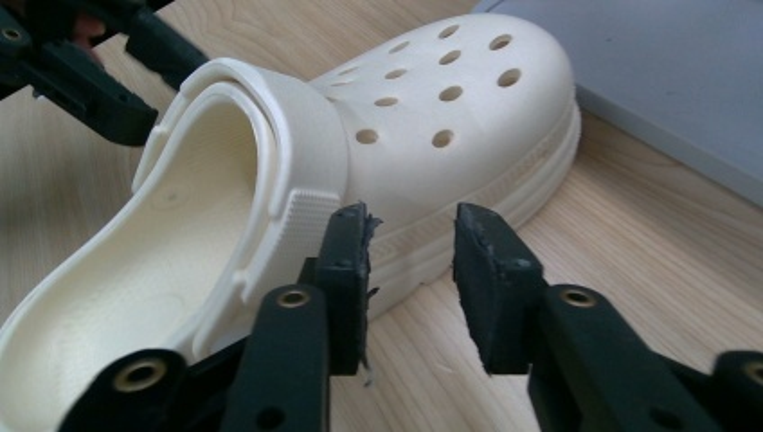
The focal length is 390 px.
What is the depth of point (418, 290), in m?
0.175
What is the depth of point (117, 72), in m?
0.336
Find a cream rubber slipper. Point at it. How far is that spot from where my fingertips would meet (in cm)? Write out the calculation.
Where the fingertips would meet: at (411, 238), depth ≈ 11.2 cm
Cream rubber slipper: at (436, 125), depth ≈ 13.4 cm
Forward = object depth - fingertip depth = 13.4 - 11.2 = 2.2 cm
Right of the fingertips ≈ 1.0 cm
Down from the fingertips ≈ -3.8 cm
Distance = sqrt(forward^2 + right^2 + down^2) = sqrt(2.2^2 + 1.0^2 + (-3.8)^2) = 4.5 cm
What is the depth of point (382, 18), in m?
0.289
